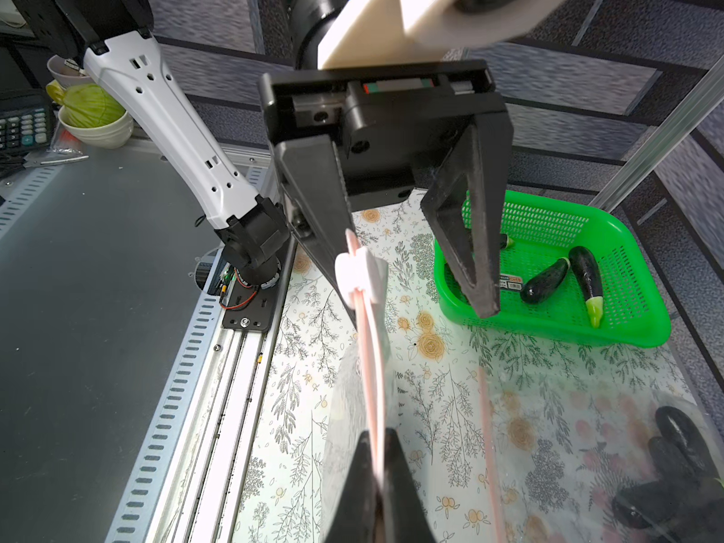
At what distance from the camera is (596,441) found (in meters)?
0.442

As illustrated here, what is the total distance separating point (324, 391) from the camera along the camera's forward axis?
443mm

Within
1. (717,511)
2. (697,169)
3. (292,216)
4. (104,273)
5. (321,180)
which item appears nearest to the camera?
(321,180)

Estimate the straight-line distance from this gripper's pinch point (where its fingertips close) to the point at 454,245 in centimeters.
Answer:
9.9

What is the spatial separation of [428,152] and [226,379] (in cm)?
42.3

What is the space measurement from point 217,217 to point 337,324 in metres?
0.229

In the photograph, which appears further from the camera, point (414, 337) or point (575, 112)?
point (575, 112)

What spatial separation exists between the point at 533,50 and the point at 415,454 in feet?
2.065

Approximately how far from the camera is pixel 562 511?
1.282 feet

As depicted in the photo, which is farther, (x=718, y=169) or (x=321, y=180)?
(x=718, y=169)

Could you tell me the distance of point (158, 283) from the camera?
1.658ft

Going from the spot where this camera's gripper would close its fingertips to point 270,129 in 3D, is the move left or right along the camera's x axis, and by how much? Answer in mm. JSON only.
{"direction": "left", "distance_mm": 39}

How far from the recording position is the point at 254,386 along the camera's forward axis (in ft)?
1.453

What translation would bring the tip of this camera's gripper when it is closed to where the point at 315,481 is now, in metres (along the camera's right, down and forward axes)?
(-0.063, 0.196, 0.291)

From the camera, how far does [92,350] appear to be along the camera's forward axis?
1.453 feet

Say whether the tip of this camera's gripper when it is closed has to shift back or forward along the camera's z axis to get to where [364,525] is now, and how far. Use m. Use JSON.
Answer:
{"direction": "back", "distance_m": 0.033}

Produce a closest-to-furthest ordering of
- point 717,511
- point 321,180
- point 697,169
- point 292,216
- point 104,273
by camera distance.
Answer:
point 321,180, point 292,216, point 717,511, point 104,273, point 697,169

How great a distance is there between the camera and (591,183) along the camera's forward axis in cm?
71.2

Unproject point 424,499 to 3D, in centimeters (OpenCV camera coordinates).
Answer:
(8.1, 27.3, 38.5)

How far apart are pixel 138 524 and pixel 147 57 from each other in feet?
1.542

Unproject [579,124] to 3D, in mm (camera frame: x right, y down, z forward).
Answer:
(444, -279, 602)

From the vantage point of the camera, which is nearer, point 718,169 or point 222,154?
point 222,154

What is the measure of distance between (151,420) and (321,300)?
27.2cm

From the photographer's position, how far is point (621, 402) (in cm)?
47.5

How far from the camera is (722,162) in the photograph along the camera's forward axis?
51.1 cm

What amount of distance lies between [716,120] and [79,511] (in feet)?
3.605

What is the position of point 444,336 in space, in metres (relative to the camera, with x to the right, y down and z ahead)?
(0.140, 0.102, 0.507)
